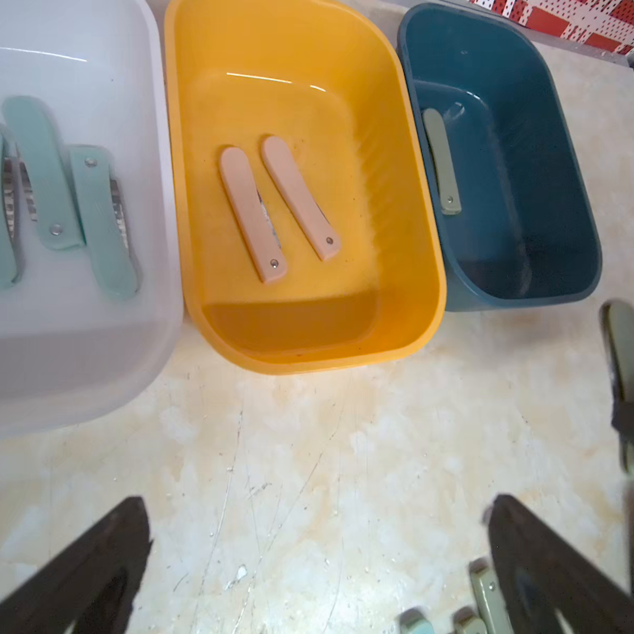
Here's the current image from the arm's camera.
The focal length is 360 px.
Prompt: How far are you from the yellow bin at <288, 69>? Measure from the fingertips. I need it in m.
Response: 0.309

